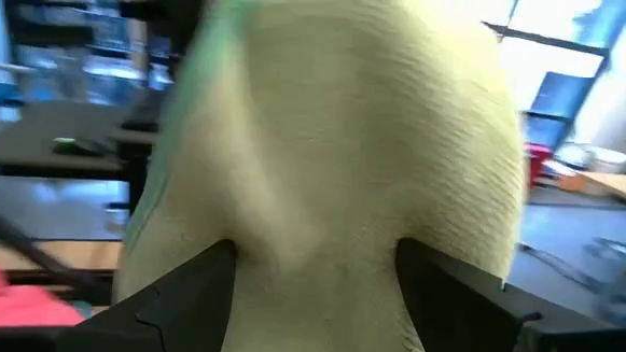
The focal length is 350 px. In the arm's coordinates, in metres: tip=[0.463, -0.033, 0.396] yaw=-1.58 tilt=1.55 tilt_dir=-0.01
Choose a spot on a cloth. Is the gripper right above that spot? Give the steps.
Cloth: at (339, 146)
Spot straight below the gripper: (321, 253)
Error right in the picture ≈ -0.001 m
Error up in the picture ≈ 0.008 m
Picture right, in the arm's axes = (cos(yaw), sin(yaw)) = (cos(-1.58), sin(-1.58)) = (-0.009, -1.000)
Picture up, in the arm's axes = (-sin(yaw), cos(yaw)) = (1.000, -0.009)
Move = error right × picture right + error up × picture up = -0.001 × (-0.009, -1.000) + 0.008 × (1.000, -0.009) = (0.008, 0.001) m
New position = tip + move = (0.463, -0.033) + (0.008, 0.001) = (0.471, -0.032) m
Distance to move = √(0.008² + 0.001²) = 0.008 m
Lined up (within 0.02 m)? 0.008 < 0.02, so yes
